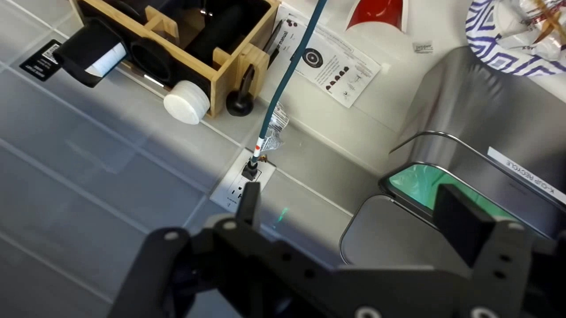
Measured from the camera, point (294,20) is 581 mm away.
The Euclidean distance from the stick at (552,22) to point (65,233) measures 701 mm.
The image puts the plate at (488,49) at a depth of 412 mm.
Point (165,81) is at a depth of 551 mm.
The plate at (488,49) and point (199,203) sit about 483 mm from each other.
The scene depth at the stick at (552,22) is 351 mm.
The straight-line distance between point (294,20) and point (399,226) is 392 mm.
